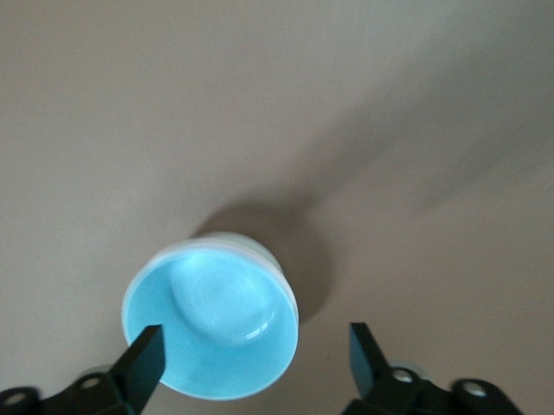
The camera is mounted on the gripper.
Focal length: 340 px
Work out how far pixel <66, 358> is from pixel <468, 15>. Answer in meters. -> about 0.429 m
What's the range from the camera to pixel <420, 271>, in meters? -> about 0.265 m
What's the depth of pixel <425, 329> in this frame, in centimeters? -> about 27.8 cm
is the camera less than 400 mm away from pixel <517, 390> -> yes
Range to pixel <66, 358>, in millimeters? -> about 311 mm
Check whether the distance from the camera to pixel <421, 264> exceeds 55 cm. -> no
